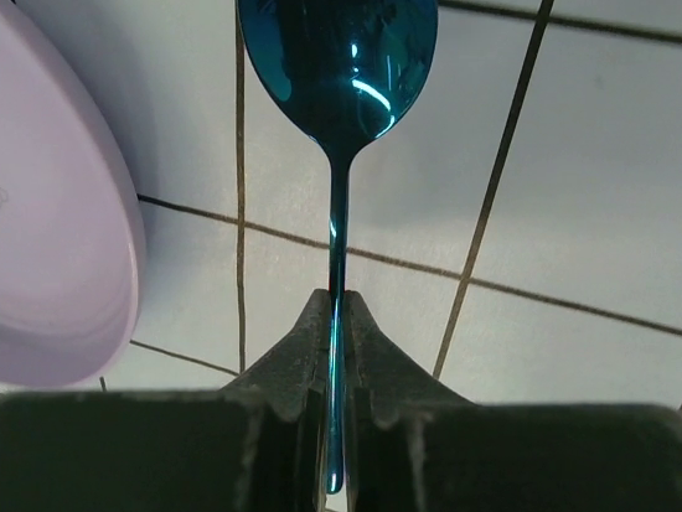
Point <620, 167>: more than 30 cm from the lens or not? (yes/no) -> no
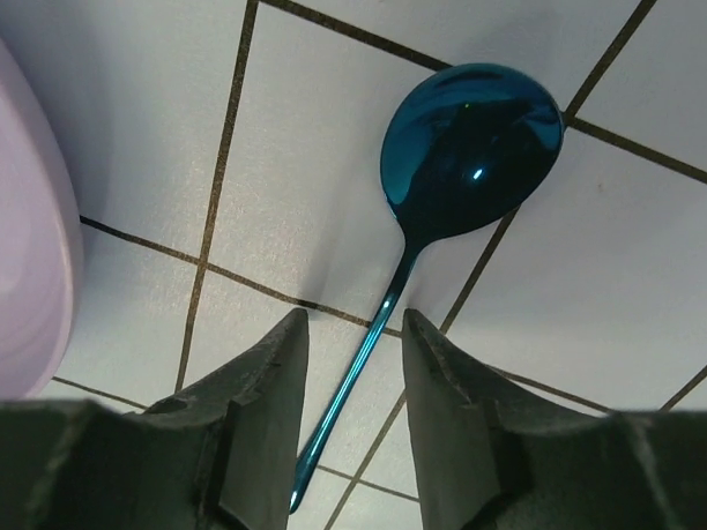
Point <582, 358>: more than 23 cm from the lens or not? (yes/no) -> no
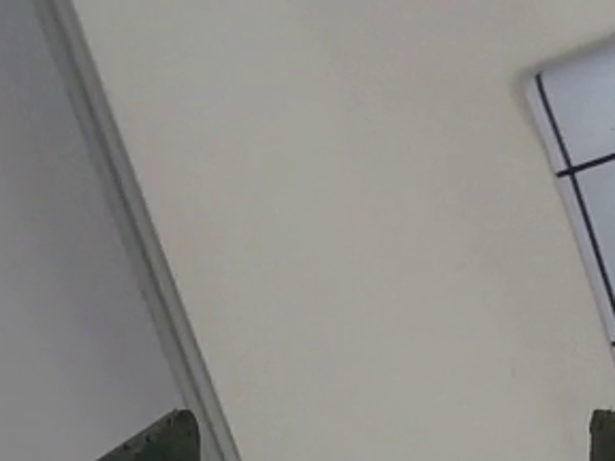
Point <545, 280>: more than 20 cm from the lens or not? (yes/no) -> yes
